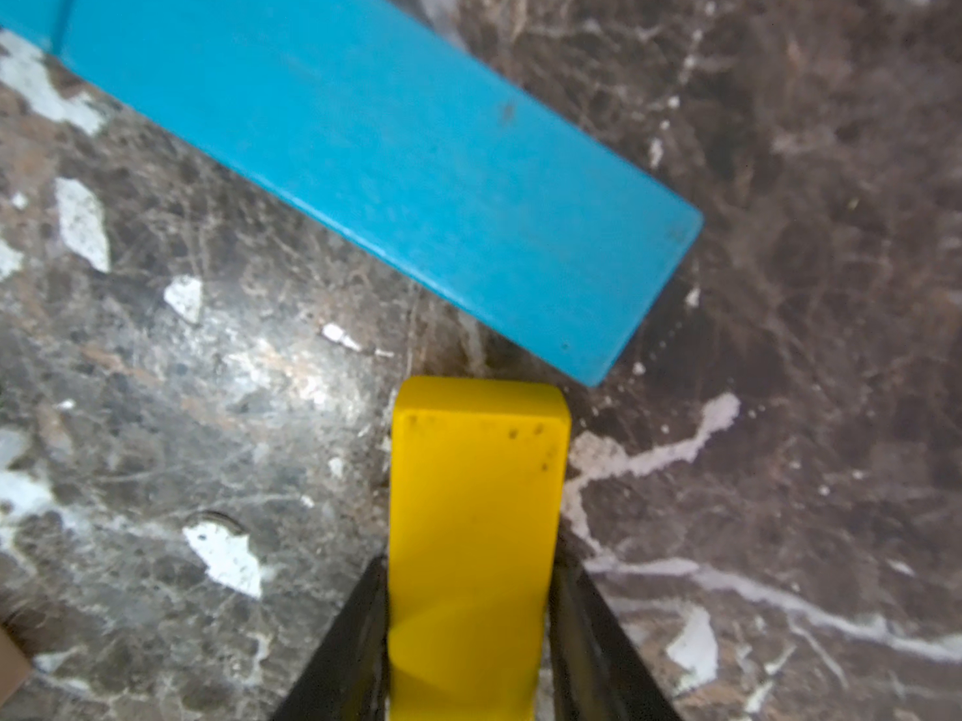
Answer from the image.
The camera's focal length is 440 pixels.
What planar nudge makes the fingers point straight at the yellow block at pixel (477, 475)?

0.0 cm to the right and 3.4 cm up

